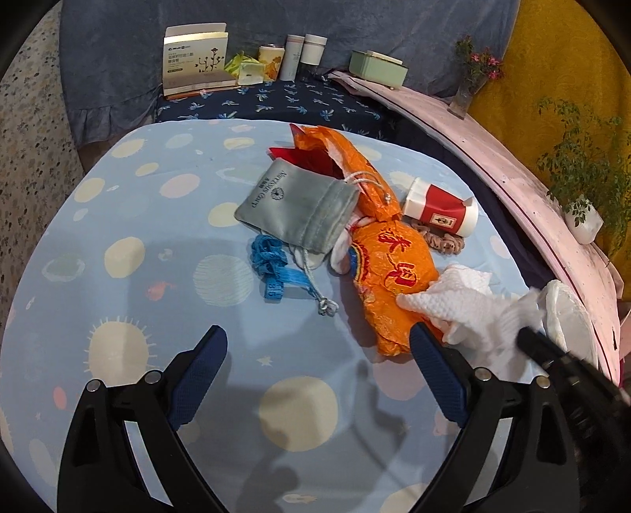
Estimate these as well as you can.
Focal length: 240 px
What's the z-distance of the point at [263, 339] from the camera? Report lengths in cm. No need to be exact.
approx. 16 cm
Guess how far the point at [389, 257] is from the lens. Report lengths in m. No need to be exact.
approx. 0.18 m
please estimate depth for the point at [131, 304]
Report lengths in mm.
approx. 146 mm
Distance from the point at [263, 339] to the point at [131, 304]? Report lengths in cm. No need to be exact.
approx. 11 cm
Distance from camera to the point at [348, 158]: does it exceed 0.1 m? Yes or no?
yes
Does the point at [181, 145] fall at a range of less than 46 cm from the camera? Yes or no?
yes
